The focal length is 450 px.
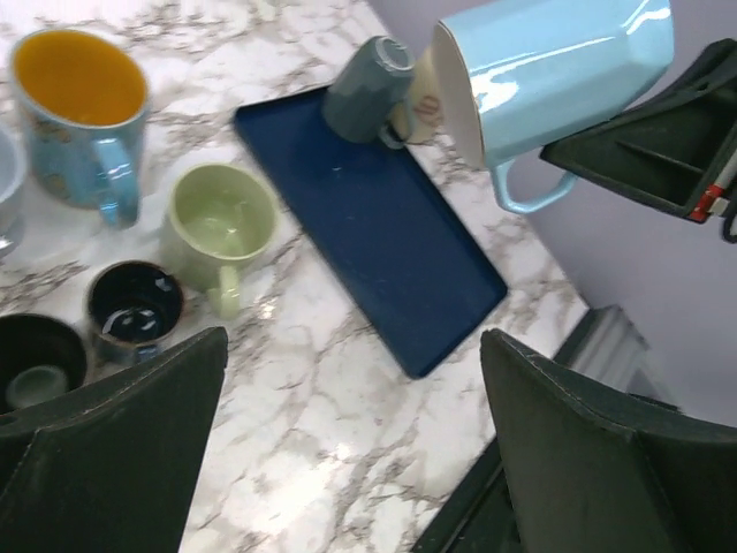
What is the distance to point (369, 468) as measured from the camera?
43.3cm

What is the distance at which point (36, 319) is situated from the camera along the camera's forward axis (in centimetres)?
27.5

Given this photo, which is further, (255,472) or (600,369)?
(600,369)

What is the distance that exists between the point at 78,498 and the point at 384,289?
448 millimetres

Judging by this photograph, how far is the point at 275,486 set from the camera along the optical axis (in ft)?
1.266

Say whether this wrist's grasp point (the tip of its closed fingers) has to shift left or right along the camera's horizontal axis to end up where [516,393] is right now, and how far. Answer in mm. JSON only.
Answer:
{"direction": "right", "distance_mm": 43}

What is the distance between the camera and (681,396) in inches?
28.46

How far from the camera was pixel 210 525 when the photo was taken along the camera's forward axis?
0.351m

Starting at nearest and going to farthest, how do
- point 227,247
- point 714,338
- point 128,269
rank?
point 128,269 → point 227,247 → point 714,338

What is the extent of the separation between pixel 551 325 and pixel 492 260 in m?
0.128

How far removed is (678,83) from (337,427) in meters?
0.375

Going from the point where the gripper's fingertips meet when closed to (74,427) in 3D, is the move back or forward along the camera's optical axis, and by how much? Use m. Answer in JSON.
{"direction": "back", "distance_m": 0.075}

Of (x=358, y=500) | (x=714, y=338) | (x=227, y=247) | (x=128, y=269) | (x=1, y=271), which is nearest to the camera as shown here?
(x=128, y=269)

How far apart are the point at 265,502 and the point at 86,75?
14.51 inches

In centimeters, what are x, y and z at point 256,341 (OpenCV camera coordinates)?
(-10.8, 5.6, 42.3)

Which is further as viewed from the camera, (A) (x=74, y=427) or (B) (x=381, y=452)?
(B) (x=381, y=452)

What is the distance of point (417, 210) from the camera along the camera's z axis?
59.3cm

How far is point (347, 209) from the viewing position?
1.756 feet

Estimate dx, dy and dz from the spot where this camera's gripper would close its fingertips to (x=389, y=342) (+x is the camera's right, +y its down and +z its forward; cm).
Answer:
(2.6, 4.7, 33.9)

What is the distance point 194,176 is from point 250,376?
0.180 metres

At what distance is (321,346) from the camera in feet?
1.494

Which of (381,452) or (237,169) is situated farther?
(381,452)

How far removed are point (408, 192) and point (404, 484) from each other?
0.352 m

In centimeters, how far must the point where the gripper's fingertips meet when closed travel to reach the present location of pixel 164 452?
6.5

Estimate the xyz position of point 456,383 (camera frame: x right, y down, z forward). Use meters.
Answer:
(0.099, 0.117, 0.523)

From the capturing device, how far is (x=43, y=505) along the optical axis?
0.222ft

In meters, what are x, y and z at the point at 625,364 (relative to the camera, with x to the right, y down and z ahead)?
(0.397, 0.129, 0.697)
